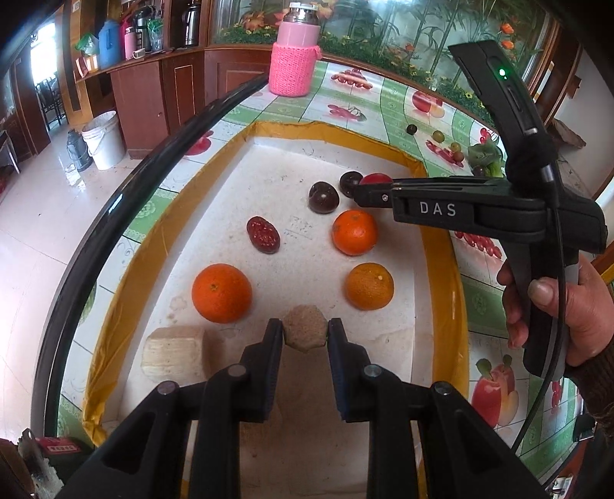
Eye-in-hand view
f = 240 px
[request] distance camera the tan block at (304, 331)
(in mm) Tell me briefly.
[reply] It's 119 millimetres away.
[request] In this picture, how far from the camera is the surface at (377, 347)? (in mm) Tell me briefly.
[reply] I'd say 145 millimetres.
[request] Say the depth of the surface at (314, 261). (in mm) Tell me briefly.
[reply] 172 millimetres or so.
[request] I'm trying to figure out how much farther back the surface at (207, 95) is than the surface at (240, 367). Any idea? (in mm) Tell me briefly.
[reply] About 936 millimetres further away.
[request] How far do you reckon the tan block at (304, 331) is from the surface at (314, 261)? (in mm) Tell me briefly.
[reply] 64 millimetres or so.
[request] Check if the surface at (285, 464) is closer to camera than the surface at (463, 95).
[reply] yes
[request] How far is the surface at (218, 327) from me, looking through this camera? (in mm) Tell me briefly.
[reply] 135 millimetres.
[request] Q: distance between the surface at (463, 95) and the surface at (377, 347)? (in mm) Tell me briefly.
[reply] 1466 millimetres
